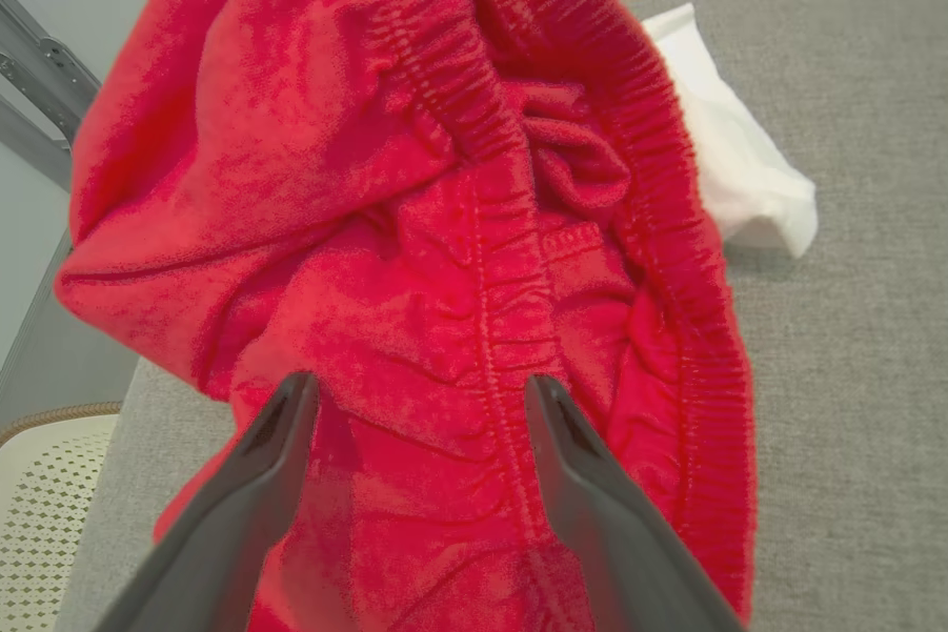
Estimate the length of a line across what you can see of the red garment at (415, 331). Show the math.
Actual size: about 13.5 cm
Endpoints: (186, 380), (723, 267)
Apparent size = sqrt((723 - 186)^2 + (380 - 267)^2) = 549 px
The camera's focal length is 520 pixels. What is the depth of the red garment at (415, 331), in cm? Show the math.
Distance from the camera = focal length * actual size / apparent size = 520 * 13.5 / 549 = 12.8 cm
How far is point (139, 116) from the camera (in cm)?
12.0
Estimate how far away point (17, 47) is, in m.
0.595
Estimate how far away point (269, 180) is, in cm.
11.0
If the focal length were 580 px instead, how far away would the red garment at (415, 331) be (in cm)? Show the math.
Distance from the camera = focal length * actual size / apparent size = 580 * 13.5 / 549 = 14.3 cm
